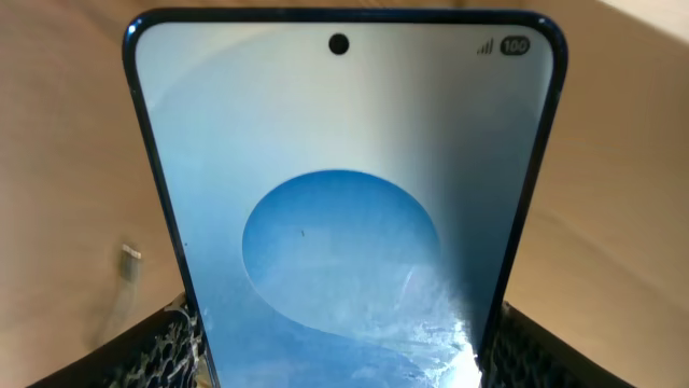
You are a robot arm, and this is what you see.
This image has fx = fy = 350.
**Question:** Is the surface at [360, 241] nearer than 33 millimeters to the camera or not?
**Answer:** no

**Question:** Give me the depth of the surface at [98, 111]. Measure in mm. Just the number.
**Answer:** 177

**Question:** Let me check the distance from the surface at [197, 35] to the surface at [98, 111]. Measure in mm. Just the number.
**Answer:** 154

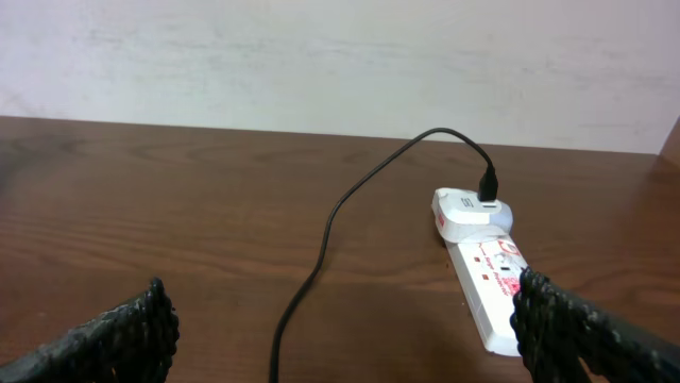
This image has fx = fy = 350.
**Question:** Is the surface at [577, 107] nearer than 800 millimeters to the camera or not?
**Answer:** yes

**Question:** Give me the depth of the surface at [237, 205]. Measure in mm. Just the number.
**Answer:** 420

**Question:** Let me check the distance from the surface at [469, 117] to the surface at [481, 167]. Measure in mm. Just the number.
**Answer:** 106

